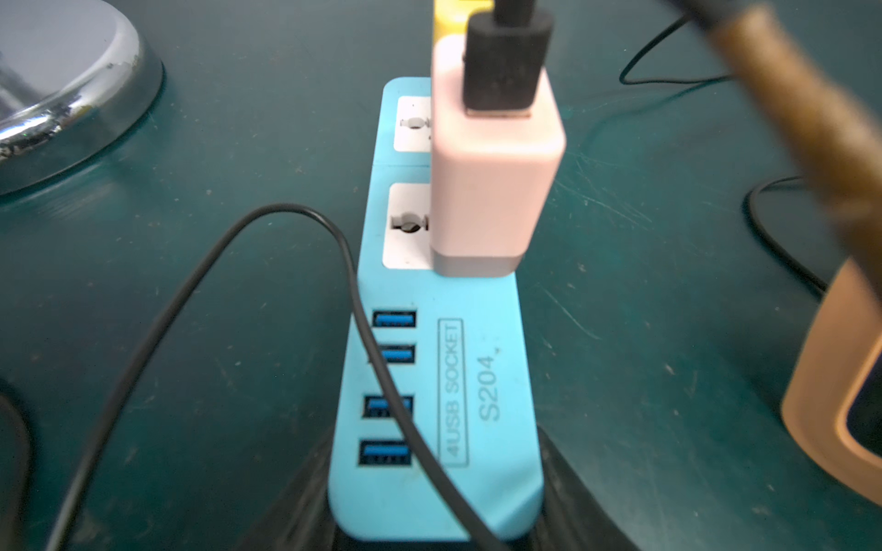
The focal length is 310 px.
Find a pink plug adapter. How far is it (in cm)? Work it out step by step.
Pixel: (497, 152)
Edge pixels: (431, 155), (561, 157)
Span in the image = sqrt((561 - 431)^2 + (157 - 155)^2) = 130 px
Real span ≈ 2.5 cm
Distance from the camera = focal length * real span / span in the image = 310 * 2.5 / 130 = 6.0 cm
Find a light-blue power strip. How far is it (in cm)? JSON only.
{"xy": [448, 331], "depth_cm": 8.1}
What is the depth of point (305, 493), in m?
0.066
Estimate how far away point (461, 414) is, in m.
0.073
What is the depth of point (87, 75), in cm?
15.1
